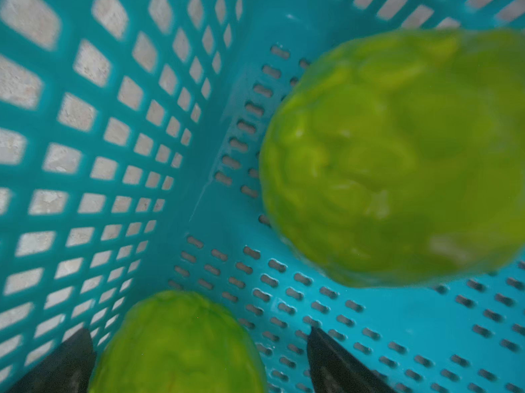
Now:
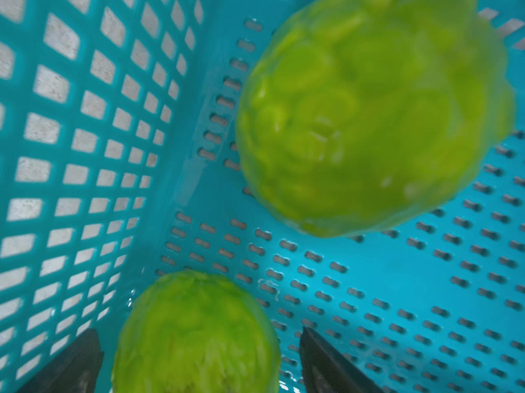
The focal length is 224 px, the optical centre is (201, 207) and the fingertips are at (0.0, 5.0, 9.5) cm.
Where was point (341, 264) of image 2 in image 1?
[357, 303]
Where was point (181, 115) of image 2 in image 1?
[200, 138]
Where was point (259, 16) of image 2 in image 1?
[287, 44]
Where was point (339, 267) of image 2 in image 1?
[355, 306]
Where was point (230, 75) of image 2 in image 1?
[252, 100]
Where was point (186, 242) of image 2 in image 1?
[195, 267]
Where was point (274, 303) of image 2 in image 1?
[284, 337]
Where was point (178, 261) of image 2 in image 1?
[185, 286]
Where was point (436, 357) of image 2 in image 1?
out of view
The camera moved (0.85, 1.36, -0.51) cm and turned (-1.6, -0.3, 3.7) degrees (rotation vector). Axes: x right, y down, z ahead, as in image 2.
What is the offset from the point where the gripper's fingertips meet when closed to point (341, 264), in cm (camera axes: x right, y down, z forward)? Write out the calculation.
Same point in image 1: (357, 303)
Lens distortion: small, but non-square pixels can throw off triangulation
Estimated depth ≈ 12.4 cm
Right of the camera ≈ 7.8 cm
Down from the camera ≈ 3.0 cm
Offset = (right, down, depth) - fingertips = (7.8, 3.0, 12.4) - (0.0, 5.0, 9.5) = (7.8, -2.0, 2.9) cm
Is that point where the fingertips would close? no
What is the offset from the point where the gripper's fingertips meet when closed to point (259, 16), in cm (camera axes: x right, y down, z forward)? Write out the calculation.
Same point in image 1: (287, 44)
Lens distortion: small, but non-square pixels can throw off triangulation
Estimated depth ≈ 10.8 cm
Right of the camera ≈ 2.8 cm
Down from the camera ≈ -8.7 cm
Offset = (right, down, depth) - fingertips = (2.8, -8.7, 10.8) - (0.0, 5.0, 9.5) = (2.8, -13.7, 1.3) cm
Is that point where the fingertips would close? no
